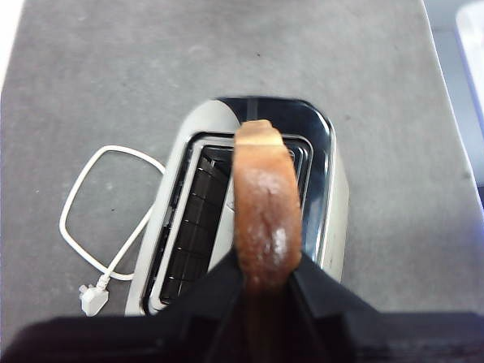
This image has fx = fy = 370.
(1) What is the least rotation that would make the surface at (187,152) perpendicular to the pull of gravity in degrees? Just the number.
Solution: 18
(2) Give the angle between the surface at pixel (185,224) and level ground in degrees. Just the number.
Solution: 86
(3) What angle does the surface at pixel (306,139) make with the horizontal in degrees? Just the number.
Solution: 6
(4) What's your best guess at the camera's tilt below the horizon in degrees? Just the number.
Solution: 63
